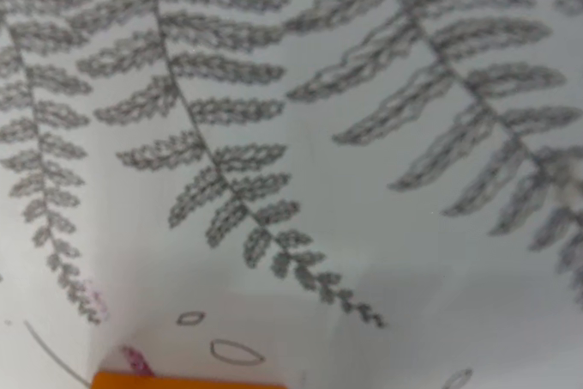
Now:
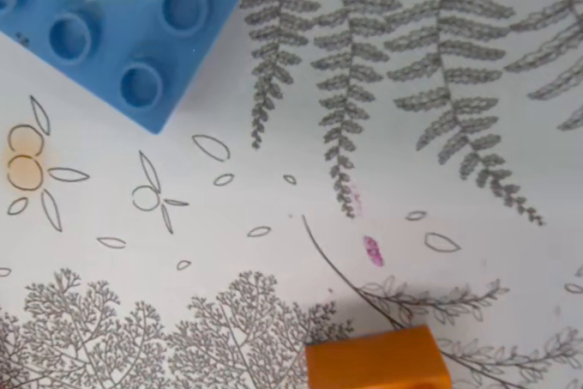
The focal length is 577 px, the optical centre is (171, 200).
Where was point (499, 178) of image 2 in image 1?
[307, 264]
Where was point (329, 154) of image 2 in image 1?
[39, 239]
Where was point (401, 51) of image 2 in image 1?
[109, 75]
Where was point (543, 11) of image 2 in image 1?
out of view
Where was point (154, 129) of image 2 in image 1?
out of view
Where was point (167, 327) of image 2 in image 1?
out of view
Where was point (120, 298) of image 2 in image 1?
out of view
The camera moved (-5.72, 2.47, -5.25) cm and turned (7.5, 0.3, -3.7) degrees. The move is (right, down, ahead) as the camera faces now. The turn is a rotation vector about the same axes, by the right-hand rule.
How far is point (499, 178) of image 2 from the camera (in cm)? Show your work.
In image 1: (307, 264)
Lens distortion: small
With the camera's turn undone = (307, 264) rotated by (-7.5, -0.3, 3.7) degrees = (300, 351)
Shift in x = 300 - 499 = -199 px
Pixels from centre = 300 - 171 = 129 px
Depth = (focal length * move right - pixels from centre * move ahead) / shift = (577 * (-5.72) - 129 * (-5.25)) / (-199) = (-3300.44 - (-677.25)) / (-199) = -2623.19 / (-199) = 13.2 cm
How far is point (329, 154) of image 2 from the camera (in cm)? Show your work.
In image 1: (39, 239)
Lens distortion: small
With the camera's turn undone = (39, 239) rotated by (-7.5, -0.3, 3.7) degrees = (29, 307)
Shift in x = 29 - 329 = -300 px
Pixels from centre = 29 - 171 = -142 px
Depth = (focal length * move right - pixels from centre * move ahead) / shift = (577 * (-5.72) - (-142) * (-5.25)) / (-300) = (-3300.44 - 745.5) / (-300) = -4045.94 / (-300) = 13.5 cm
